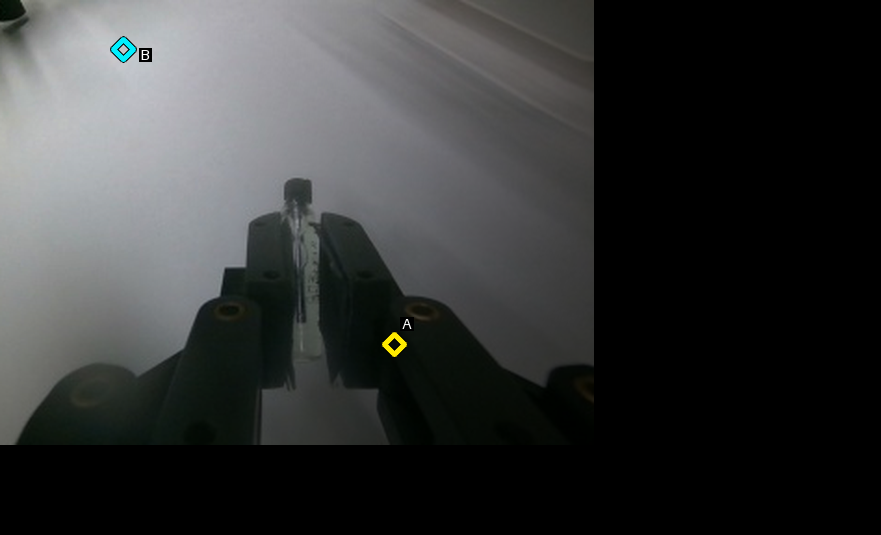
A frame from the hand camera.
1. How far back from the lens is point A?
It's 6.7 centimetres away.
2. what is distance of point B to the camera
Its depth is about 25.4 centimetres.
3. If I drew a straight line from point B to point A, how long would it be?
Somewhere around 26.4 centimetres.
